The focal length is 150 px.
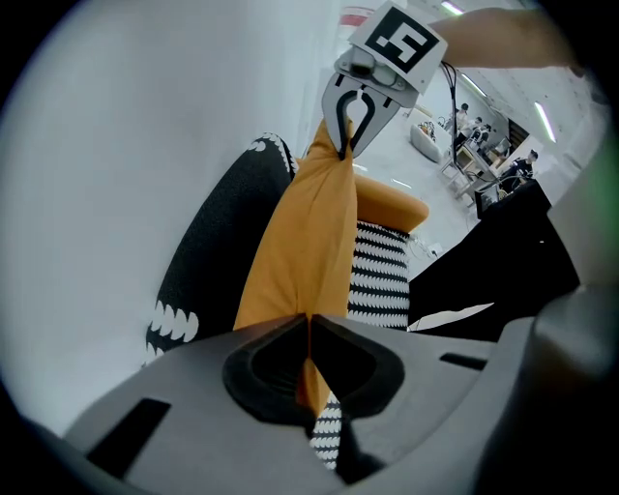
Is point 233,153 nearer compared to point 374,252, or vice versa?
point 233,153

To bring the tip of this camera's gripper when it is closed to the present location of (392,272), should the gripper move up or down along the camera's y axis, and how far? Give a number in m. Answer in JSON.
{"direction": "down", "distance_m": 0.056}

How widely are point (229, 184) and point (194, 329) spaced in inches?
10.78

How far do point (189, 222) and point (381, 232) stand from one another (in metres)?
0.657

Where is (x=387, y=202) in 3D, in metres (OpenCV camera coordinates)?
(0.298, -0.163, 0.505)

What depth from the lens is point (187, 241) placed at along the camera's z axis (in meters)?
0.198

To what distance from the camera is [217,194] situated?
0.246m

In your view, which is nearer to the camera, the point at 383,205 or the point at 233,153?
the point at 233,153

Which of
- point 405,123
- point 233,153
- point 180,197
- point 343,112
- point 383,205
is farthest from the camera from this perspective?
point 405,123

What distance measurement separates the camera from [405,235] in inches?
24.65

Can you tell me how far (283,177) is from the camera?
410mm

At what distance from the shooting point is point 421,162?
1.993 m

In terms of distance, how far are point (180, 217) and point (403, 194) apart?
2.238 ft

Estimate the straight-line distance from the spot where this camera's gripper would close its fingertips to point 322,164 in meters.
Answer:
0.177

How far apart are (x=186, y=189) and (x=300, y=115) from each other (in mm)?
818

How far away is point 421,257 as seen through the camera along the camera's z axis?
3.711 feet

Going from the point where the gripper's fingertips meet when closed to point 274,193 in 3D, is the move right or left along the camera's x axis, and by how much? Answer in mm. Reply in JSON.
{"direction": "left", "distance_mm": 100}

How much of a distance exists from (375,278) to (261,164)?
0.526 metres

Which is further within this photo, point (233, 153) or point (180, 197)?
point (233, 153)

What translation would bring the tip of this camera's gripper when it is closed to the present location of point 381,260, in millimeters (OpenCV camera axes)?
(283, 8, 439)

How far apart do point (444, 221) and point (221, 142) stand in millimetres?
2301

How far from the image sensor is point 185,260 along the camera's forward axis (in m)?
0.189

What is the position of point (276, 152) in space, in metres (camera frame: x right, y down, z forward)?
(-0.092, -0.263, 0.366)

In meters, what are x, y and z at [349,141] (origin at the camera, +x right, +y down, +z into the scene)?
(0.058, -0.148, 0.179)

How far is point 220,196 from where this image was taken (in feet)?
0.820

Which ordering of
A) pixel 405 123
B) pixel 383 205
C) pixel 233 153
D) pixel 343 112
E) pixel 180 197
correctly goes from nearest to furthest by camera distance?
pixel 343 112 → pixel 180 197 → pixel 233 153 → pixel 383 205 → pixel 405 123

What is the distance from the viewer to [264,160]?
0.334 meters
